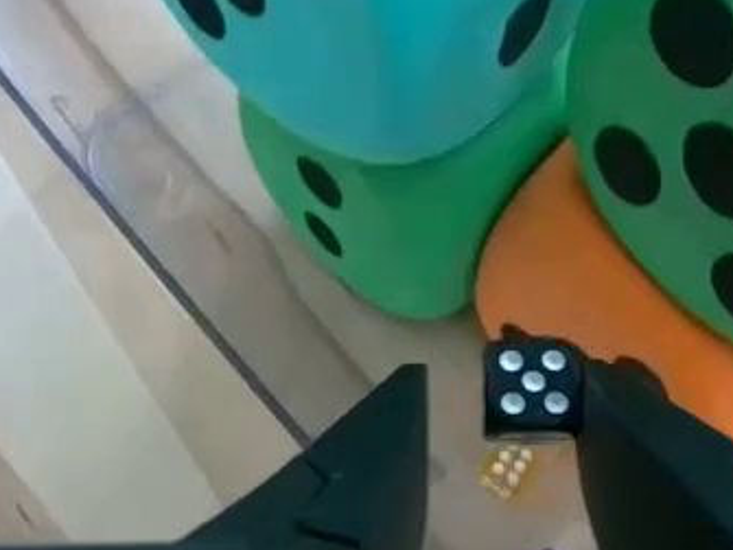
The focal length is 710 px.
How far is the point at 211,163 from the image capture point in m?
0.265

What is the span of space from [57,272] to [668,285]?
0.192m

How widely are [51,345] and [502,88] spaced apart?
0.162 meters

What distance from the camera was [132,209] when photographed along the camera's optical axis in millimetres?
256

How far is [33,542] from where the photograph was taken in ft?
0.694

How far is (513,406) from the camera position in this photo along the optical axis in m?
0.106

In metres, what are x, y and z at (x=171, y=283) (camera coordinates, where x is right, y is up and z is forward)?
(-0.063, -0.003, 0.243)

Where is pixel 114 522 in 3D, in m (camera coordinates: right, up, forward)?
(-0.070, -0.069, 0.207)

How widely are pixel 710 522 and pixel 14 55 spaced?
0.979 ft

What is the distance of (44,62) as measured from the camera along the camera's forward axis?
11.27 inches

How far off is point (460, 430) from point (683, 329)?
9.1 centimetres

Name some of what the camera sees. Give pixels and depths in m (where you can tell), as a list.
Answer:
- tiny yellow die (508, 470): 0.211 m
- tiny black die (530, 384): 0.106 m
- teal die (386, 1): 0.109 m
- orange die (629, 349)
- clear tray (237, 281)

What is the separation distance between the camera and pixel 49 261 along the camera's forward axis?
24.6cm

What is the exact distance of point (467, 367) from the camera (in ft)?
0.747

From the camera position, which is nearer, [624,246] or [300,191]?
[624,246]

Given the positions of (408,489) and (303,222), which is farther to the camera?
(303,222)

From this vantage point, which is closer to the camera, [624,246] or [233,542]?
[233,542]

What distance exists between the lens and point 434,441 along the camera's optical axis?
21.7 centimetres
